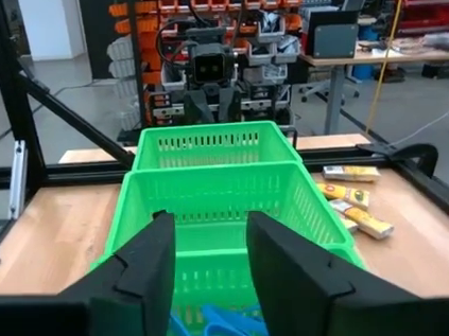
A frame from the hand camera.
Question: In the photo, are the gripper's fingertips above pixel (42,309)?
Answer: Yes.

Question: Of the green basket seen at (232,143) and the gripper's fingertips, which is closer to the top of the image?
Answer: The green basket seen at (232,143) is closer to the top edge than the gripper's fingertips.

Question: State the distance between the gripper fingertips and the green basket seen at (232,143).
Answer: Around 11.7 in, I'd say.

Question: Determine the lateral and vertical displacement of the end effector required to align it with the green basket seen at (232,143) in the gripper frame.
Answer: Shift 2.1 in right and 2.3 in down.

